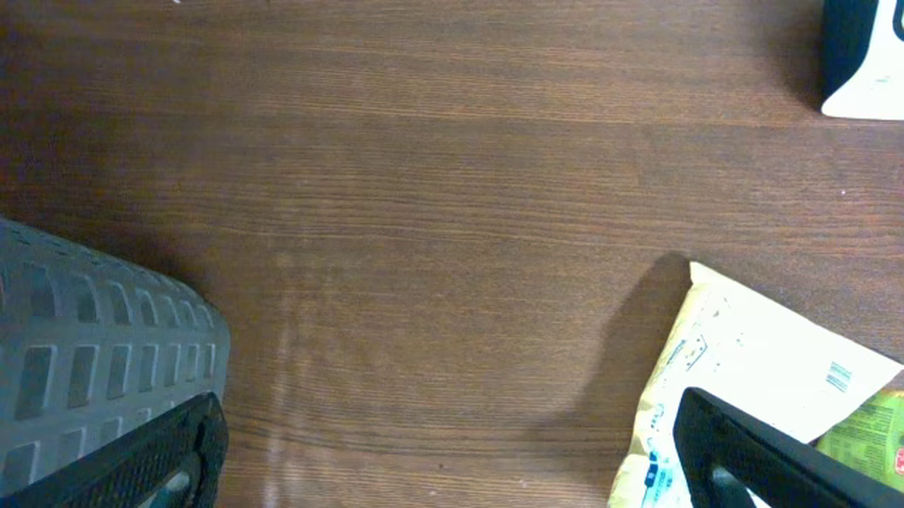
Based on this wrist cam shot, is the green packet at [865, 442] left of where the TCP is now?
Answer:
No.
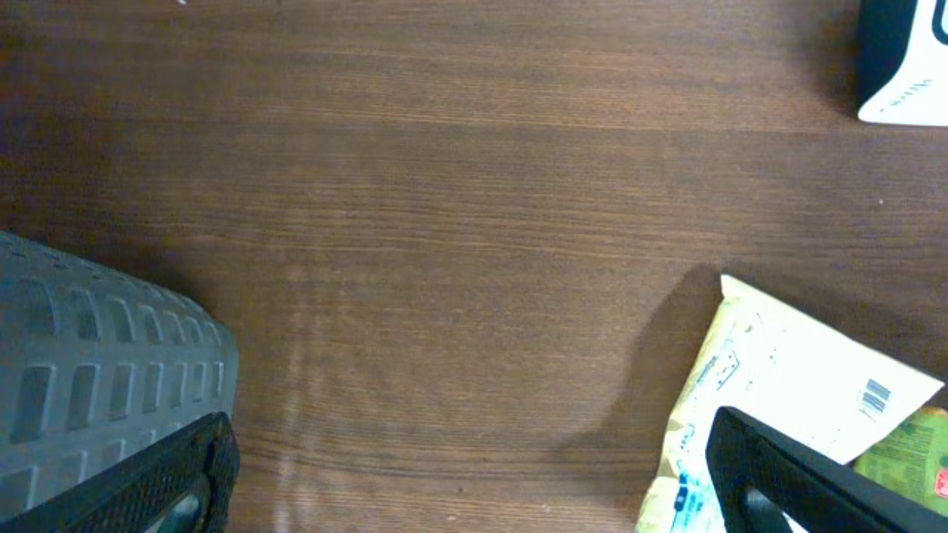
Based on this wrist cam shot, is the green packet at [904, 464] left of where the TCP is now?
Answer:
No.
